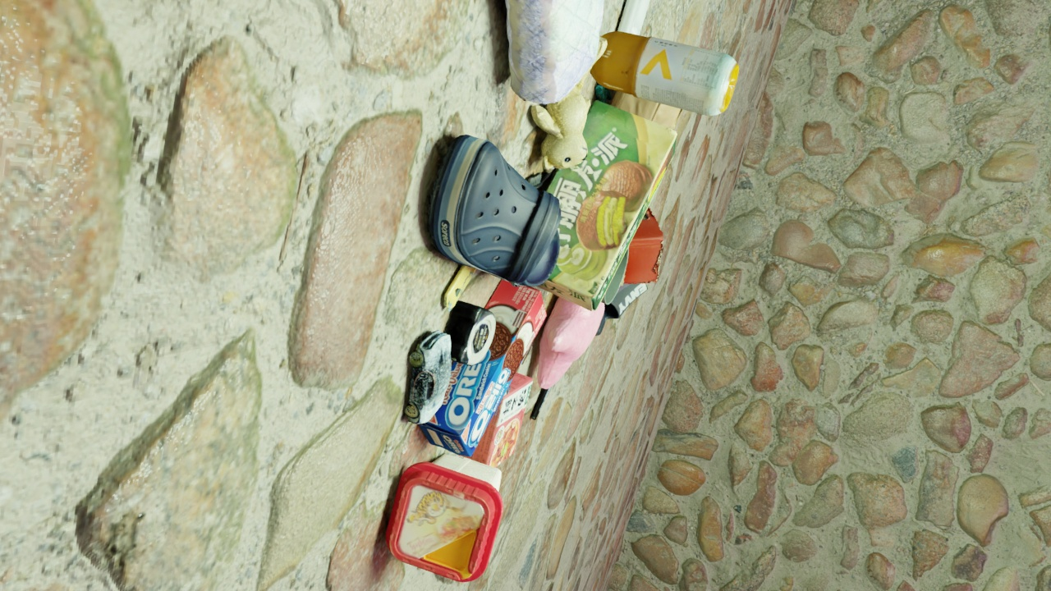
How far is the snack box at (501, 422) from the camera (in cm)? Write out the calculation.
Endpoints: (531, 377), (485, 464)
True span ≈ 12.9 cm
Span in the image = √((531 − 485)² + (464 − 377)²) = 98 px
Focal length ≈ 750 px
Depth = focal length × true span / span in the image = 750 × 12.9 / 98 = 98.7 cm
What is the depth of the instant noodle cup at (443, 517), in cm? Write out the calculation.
Endpoints: (462, 456), (430, 572)
True span ≈ 13.5 cm
Span in the image = √((462 − 430)² + (572 − 456)²) = 120 px
Depth = focal length × true span / span in the image = 750 × 13.5 / 120 = 84.4 cm
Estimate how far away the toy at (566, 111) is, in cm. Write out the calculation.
Endpoints: (601, 37), (577, 165)
True span ≈ 14.5 cm
Span in the image = √((601 − 577)² + (165 − 37)²) = 130 px
Depth = focal length × true span / span in the image = 750 × 14.5 / 130 = 83.7 cm
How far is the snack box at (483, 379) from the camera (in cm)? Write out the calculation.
Endpoints: (530, 287), (442, 448)
True span ≈ 21.1 cm
Span in the image = √((530 − 442)² + (448 − 287)²) = 183 px
Depth = focal length × true span / span in the image = 750 × 21.1 / 183 = 86.5 cm
